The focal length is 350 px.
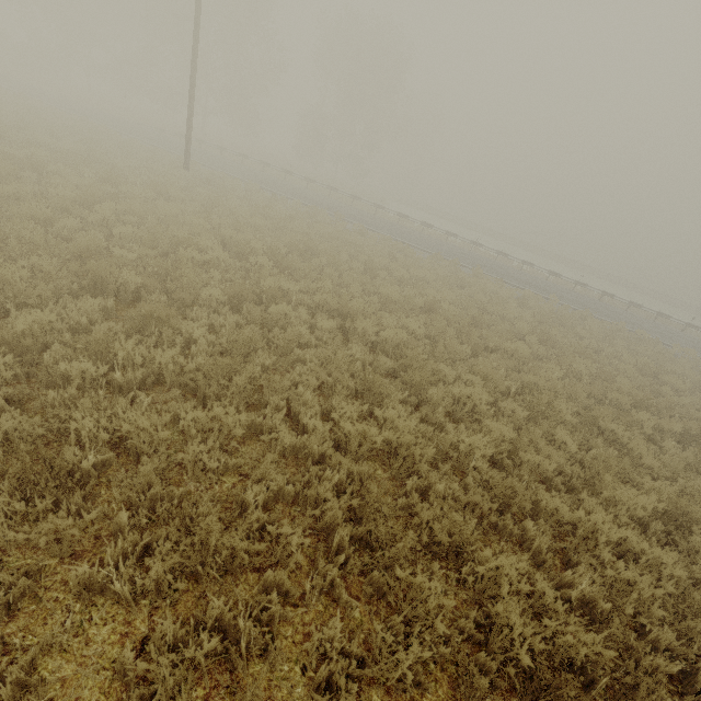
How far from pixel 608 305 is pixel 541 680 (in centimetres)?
2790

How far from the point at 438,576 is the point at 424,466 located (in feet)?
4.07

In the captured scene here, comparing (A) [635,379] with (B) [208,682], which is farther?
(A) [635,379]

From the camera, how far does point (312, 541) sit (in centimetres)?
371

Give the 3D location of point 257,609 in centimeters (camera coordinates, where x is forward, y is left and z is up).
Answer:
(275, 73, -203)

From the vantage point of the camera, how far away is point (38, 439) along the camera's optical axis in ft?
11.9

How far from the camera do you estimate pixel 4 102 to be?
17328mm

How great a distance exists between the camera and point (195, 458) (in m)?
3.78

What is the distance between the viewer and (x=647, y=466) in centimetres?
665

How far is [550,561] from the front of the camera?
13.4ft

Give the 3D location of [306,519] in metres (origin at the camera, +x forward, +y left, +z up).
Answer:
(3.59, 0.45, -1.73)

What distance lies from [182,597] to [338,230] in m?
14.4

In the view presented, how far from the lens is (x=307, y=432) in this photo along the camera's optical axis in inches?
197

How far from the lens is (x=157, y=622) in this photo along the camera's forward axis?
2.75m

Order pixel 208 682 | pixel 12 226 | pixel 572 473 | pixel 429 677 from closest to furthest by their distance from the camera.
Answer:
pixel 208 682 → pixel 429 677 → pixel 572 473 → pixel 12 226

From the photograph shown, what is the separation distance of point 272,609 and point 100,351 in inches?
151

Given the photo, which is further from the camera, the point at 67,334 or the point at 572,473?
the point at 572,473

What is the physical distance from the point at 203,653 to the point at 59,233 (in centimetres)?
836

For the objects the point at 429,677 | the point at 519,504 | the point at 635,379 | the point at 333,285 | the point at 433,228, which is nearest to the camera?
the point at 429,677

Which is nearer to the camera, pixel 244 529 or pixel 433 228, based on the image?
pixel 244 529

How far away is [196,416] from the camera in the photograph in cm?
423

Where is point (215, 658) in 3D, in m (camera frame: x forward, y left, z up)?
(2.48, 0.96, -2.18)
